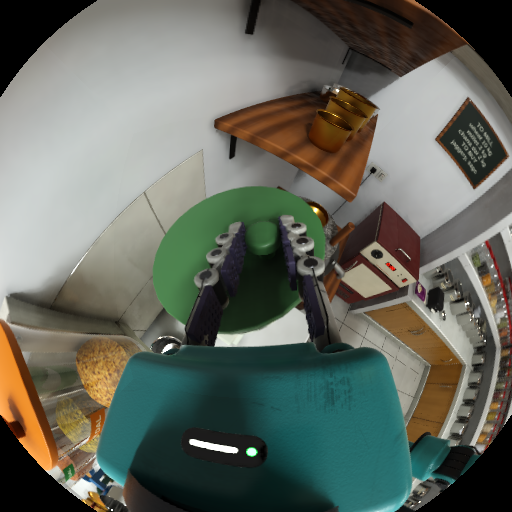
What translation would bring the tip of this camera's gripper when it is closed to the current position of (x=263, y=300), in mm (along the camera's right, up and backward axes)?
(1, -50, 2)

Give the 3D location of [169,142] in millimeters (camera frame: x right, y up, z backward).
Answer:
(-143, 187, -235)

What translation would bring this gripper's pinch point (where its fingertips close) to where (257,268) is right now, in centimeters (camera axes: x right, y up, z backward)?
(-0.4, -2.5, -1.8)

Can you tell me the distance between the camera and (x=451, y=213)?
0.72m

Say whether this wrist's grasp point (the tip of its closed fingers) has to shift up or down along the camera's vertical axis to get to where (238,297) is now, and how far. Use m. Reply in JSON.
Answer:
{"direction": "down", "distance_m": 0.049}

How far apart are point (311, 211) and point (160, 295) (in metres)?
0.19

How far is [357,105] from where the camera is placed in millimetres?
296

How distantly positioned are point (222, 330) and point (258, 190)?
0.616 feet

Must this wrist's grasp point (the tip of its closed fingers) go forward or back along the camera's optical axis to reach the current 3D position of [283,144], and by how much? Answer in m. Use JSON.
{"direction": "forward", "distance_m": 0.118}

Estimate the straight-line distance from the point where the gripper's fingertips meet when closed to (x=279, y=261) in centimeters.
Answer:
3.0

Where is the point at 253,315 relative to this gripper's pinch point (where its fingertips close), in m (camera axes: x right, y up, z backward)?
(-0.007, -0.061, 0.008)

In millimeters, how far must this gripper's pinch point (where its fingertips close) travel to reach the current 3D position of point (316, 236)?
62

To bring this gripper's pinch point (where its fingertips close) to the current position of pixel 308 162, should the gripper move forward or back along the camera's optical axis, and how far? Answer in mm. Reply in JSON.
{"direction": "forward", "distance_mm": 109}

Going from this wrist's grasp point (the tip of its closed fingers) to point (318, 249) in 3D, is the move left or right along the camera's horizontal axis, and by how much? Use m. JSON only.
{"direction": "right", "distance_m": 0.054}

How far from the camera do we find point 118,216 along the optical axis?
234 mm

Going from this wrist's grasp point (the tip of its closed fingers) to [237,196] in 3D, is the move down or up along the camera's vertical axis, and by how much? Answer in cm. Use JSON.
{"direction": "up", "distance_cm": 7.0}

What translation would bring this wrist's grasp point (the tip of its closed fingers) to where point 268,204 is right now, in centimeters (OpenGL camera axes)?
(1.0, 5.1, -7.0)

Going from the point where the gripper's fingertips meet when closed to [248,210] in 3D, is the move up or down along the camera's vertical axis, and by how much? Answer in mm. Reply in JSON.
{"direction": "up", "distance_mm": 43}

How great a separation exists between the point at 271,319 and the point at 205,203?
0.628ft

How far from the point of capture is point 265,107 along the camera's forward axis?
0.33m
